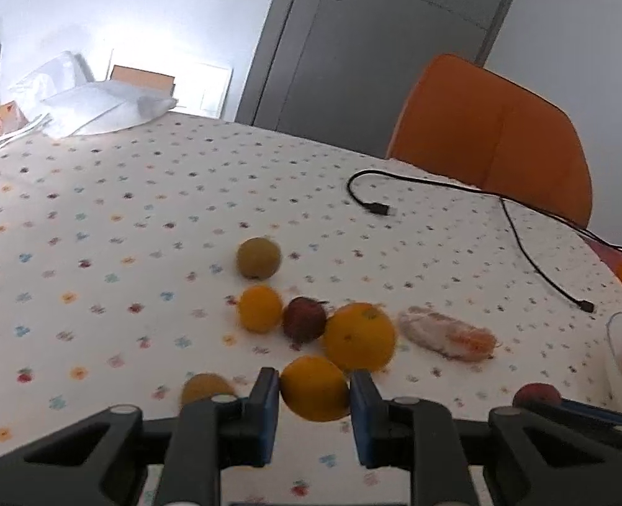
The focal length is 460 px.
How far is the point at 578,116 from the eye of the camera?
4.028ft

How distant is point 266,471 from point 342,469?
0.037 m

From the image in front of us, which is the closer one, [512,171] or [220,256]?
[220,256]

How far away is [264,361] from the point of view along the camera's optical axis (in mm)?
238

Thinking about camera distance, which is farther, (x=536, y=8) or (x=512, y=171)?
(x=536, y=8)

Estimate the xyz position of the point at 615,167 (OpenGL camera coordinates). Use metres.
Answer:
(0.850, 0.248, -1.078)

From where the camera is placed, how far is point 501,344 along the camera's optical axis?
1.053 ft

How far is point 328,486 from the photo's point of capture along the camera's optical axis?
185mm

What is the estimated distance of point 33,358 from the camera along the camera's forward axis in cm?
18.4

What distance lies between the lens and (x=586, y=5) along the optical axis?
3.875ft

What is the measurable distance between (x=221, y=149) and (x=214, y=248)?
0.176 meters

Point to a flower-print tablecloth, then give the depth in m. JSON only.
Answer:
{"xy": [75, 240], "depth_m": 0.263}

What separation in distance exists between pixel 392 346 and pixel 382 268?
0.119m

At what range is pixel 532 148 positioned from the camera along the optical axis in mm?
846

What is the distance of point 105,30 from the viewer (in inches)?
56.66

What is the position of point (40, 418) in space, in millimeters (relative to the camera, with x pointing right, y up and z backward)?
(-115, -68, -162)

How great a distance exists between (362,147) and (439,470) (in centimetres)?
188.0
